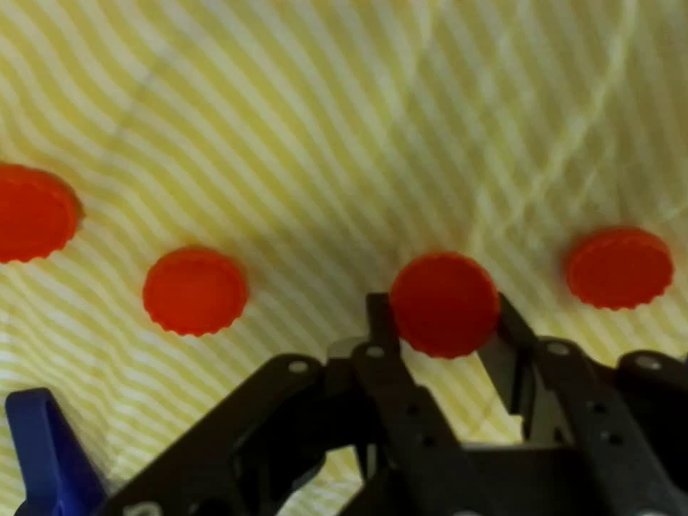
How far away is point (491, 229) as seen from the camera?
6.50 inches

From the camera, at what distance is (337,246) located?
6.56 inches

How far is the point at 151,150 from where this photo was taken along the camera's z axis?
0.143 metres

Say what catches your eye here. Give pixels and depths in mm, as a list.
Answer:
- orange chip (444, 287): 150 mm

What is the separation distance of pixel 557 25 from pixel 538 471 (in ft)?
0.348

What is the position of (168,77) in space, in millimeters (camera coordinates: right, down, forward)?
(-44, -46, 133)

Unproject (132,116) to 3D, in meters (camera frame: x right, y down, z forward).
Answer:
(-0.055, -0.037, 0.137)

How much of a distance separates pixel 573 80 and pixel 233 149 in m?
0.094

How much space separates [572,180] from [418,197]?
46 millimetres

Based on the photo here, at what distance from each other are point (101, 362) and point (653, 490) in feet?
0.561

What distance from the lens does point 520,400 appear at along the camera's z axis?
13.6 cm

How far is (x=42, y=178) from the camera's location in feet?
0.460

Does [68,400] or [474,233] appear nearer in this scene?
[474,233]

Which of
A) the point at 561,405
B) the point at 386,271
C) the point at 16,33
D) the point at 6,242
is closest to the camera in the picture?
the point at 561,405

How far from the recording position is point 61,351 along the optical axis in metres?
0.182

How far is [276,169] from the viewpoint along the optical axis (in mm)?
151

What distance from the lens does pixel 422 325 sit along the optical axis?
0.152 metres

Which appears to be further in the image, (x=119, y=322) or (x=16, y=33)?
(x=119, y=322)
